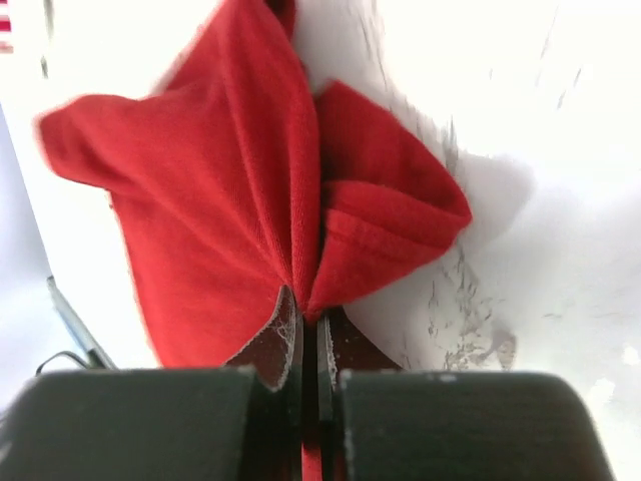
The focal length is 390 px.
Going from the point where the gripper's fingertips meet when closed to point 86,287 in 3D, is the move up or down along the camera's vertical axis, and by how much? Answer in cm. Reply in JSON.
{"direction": "down", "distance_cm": 4.2}

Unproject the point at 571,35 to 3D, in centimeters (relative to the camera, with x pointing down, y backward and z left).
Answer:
(-4.8, -9.0, -5.9)

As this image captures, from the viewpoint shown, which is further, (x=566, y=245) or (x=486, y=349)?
(x=486, y=349)

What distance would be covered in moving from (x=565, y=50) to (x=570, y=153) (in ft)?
0.080

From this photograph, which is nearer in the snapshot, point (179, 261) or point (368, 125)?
point (368, 125)

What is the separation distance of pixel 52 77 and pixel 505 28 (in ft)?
1.306

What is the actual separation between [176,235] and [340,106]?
0.116 meters

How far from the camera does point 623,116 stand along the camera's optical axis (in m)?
0.088

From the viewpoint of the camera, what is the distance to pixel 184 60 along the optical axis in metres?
0.177

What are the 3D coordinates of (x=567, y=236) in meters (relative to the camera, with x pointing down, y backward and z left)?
(-0.001, -0.104, -0.067)

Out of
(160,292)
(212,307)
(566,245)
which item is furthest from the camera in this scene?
(160,292)

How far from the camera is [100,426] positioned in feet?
0.101

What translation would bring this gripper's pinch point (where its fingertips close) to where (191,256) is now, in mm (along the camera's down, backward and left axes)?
(-13, -53, 64)

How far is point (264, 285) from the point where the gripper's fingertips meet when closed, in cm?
3.3

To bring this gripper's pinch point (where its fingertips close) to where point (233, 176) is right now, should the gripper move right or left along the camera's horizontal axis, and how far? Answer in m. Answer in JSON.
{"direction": "left", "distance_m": 0.030}

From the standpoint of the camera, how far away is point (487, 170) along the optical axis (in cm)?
11.3

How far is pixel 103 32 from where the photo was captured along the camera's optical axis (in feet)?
0.838

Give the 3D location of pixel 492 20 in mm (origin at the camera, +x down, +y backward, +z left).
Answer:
(-57, -100, -45)

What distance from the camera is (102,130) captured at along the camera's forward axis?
187mm

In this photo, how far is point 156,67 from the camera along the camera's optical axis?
0.223 metres

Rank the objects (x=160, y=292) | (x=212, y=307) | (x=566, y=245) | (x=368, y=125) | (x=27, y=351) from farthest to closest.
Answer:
1. (x=27, y=351)
2. (x=160, y=292)
3. (x=212, y=307)
4. (x=368, y=125)
5. (x=566, y=245)

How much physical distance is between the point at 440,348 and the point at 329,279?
59 mm

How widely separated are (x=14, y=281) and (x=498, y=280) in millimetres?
863

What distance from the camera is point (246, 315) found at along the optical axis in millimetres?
189

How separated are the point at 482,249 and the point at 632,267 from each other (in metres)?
0.037

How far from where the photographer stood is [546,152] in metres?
0.102

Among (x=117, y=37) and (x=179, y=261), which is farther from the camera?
(x=117, y=37)
